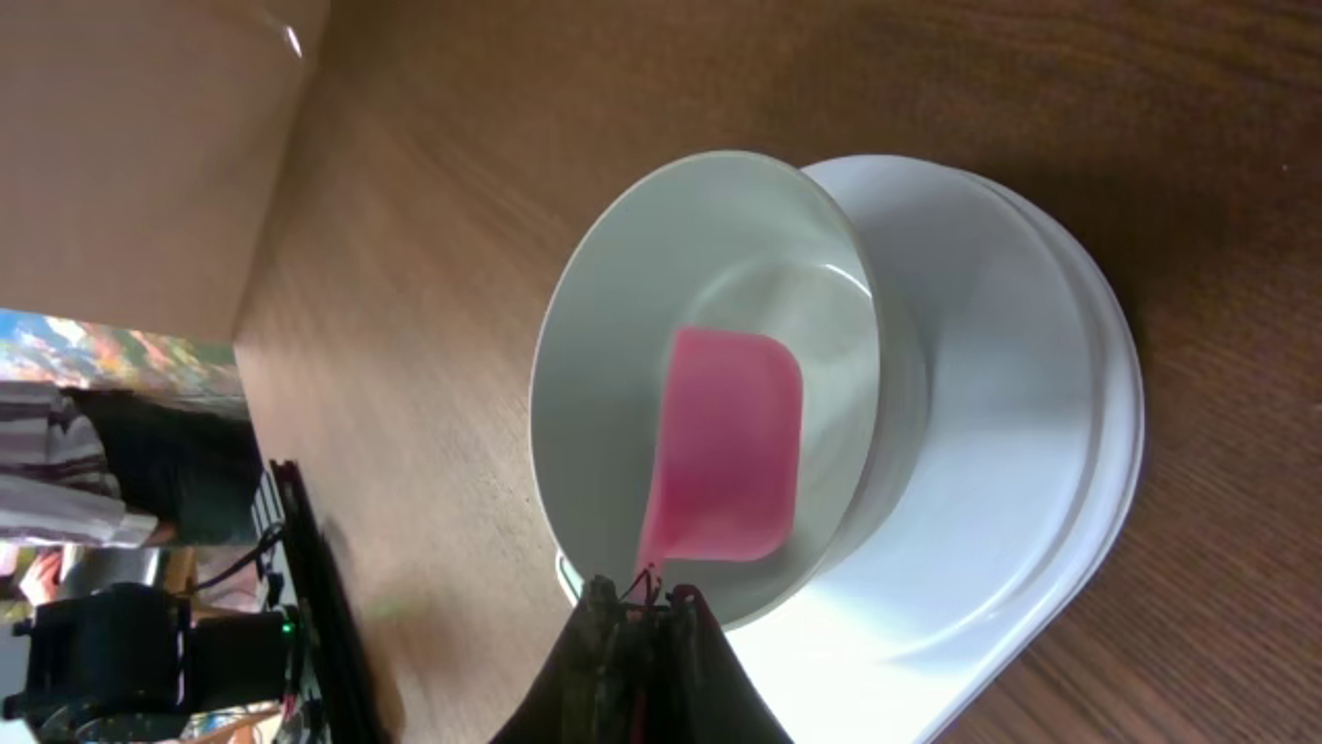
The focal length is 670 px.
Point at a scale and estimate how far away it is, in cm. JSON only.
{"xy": [883, 647], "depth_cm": 17.3}
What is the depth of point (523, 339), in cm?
37.7
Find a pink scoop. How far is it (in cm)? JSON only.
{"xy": [717, 517], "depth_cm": 13.4}
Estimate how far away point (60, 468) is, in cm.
98.0
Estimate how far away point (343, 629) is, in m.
0.497
